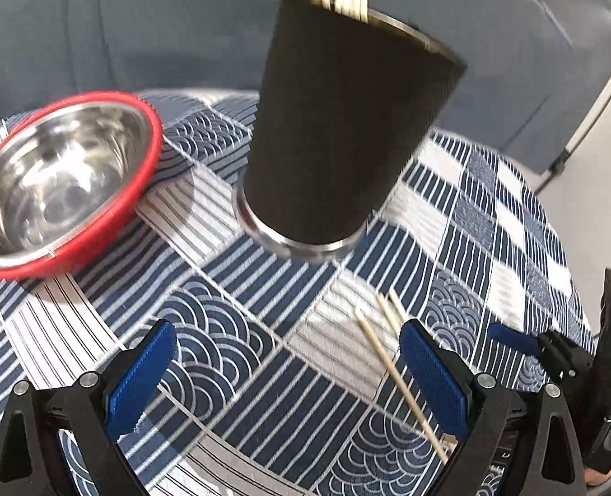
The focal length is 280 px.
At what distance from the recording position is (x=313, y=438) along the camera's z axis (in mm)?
141

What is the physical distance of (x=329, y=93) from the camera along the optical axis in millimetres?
111

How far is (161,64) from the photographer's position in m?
0.238

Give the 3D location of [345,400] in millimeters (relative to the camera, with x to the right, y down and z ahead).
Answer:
(27, 98, 159)

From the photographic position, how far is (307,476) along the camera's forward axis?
126 millimetres

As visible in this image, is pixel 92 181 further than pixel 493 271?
No

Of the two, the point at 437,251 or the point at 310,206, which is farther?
the point at 437,251

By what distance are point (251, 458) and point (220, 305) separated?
0.100 meters

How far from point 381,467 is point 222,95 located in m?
0.400

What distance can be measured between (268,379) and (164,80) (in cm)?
33.4

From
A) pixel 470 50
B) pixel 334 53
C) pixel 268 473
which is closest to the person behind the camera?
pixel 334 53

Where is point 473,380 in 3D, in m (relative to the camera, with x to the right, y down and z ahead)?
(0.054, 0.041, 0.068)

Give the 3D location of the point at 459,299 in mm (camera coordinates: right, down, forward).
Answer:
(147, 49, 232)

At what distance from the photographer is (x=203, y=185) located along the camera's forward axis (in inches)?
8.56

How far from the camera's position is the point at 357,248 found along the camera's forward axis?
0.227m

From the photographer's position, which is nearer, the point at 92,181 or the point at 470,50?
the point at 92,181

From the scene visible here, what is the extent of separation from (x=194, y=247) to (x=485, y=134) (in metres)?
0.524

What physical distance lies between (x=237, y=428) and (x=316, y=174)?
0.153m

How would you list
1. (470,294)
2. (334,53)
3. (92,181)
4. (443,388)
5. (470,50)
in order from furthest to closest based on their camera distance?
1. (470,50)
2. (470,294)
3. (92,181)
4. (334,53)
5. (443,388)

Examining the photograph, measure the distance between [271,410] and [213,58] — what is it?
343 mm

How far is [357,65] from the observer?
0.316ft

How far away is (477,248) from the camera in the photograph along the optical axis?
280 mm

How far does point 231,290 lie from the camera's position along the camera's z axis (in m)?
0.178
